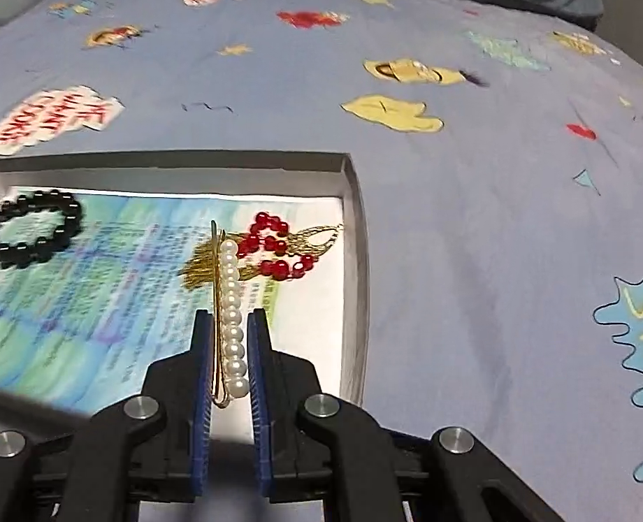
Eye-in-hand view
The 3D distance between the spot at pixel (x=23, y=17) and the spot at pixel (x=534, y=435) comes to 111 cm.
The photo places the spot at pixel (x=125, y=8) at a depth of 72 cm.
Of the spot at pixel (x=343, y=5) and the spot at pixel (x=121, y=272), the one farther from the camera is the spot at pixel (x=343, y=5).
